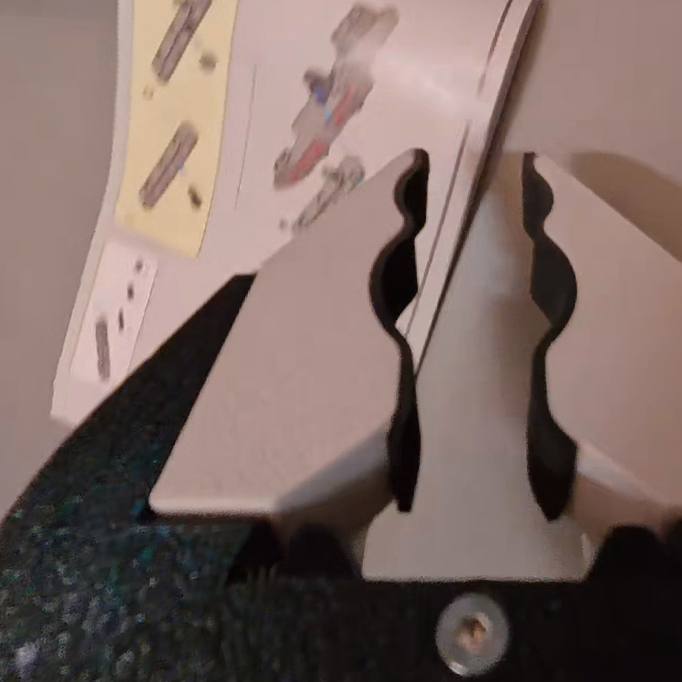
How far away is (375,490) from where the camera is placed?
0.08 meters

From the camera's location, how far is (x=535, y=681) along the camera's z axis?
5.1 cm

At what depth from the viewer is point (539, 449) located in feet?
0.25

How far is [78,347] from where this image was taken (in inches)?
9.96

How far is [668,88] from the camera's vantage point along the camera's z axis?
0.15 m

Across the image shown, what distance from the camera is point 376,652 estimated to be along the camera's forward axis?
2.18 inches

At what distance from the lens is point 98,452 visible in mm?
81

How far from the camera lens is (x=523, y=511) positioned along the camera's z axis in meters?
0.20
